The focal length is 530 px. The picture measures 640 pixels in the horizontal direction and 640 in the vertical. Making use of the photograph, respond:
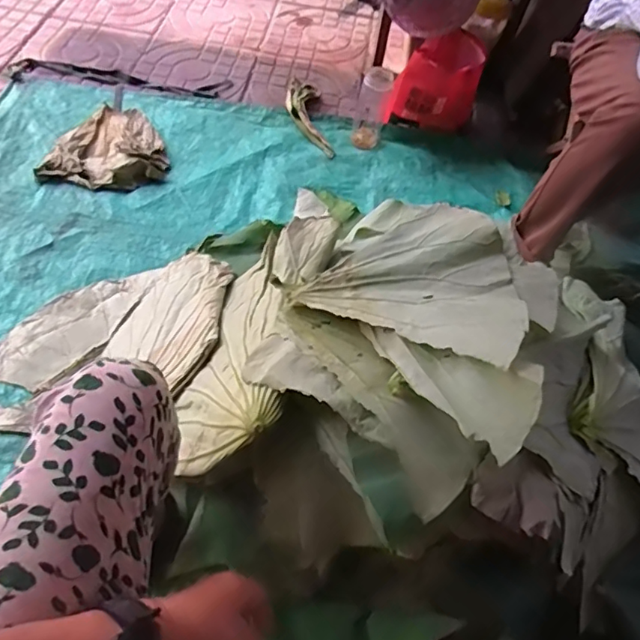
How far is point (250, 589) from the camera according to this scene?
457 mm

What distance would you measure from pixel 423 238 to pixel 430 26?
75.2 centimetres

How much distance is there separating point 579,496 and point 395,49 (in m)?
1.293

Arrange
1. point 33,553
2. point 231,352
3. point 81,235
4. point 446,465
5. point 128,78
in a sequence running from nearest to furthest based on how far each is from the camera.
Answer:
point 33,553, point 446,465, point 231,352, point 81,235, point 128,78

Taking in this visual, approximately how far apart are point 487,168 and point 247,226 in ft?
2.011

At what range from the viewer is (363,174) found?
118.1 centimetres

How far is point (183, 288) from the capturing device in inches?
32.99

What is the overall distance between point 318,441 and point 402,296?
19.2cm

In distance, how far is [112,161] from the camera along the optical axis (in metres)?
1.087

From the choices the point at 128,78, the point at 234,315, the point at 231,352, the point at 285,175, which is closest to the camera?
the point at 231,352

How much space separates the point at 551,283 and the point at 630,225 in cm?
65.6

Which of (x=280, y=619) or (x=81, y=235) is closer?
(x=280, y=619)

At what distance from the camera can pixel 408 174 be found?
3.918ft

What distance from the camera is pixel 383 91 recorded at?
118.4 cm

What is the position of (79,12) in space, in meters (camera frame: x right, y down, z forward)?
(-0.638, -0.817, 1.409)

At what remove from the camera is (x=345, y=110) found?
133.2 cm

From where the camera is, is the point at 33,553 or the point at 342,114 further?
the point at 342,114

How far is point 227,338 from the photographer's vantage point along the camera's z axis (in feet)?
2.285

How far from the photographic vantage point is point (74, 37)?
1.361m

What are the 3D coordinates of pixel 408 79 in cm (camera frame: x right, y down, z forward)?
(19.3, -52.7, 116.0)

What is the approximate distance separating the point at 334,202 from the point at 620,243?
58.9 centimetres

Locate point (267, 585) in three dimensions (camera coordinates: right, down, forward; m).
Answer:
(-0.069, 0.347, 0.693)

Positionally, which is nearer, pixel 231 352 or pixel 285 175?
pixel 231 352
